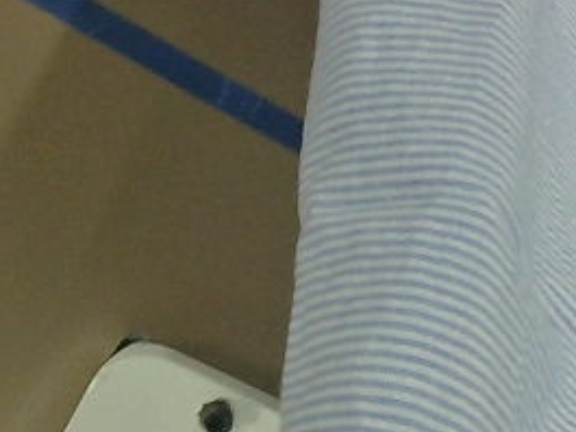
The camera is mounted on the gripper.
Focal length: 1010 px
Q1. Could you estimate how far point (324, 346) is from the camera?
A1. About 176 mm.

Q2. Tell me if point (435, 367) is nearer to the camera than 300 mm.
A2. Yes.

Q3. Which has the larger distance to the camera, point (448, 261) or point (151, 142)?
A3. Point (151, 142).

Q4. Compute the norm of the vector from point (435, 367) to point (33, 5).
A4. About 177 mm.

